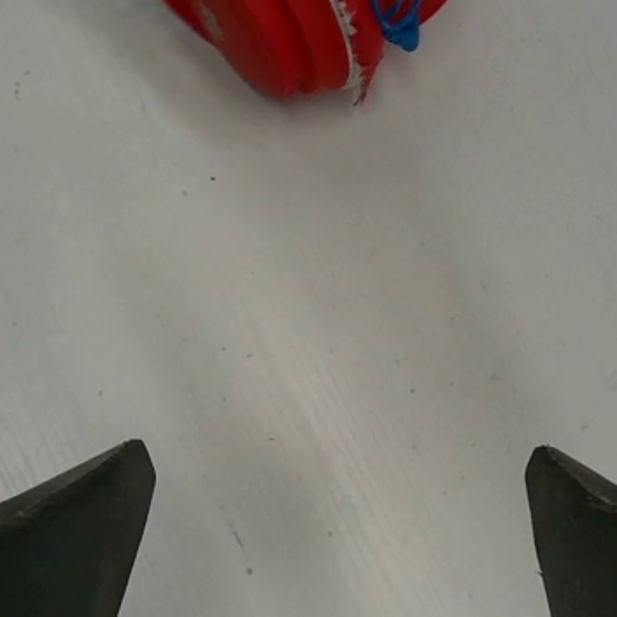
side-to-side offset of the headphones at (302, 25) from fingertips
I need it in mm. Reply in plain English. Something like 17 mm left.
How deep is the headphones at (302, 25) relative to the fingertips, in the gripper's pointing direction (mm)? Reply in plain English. About 167 mm, forward only.
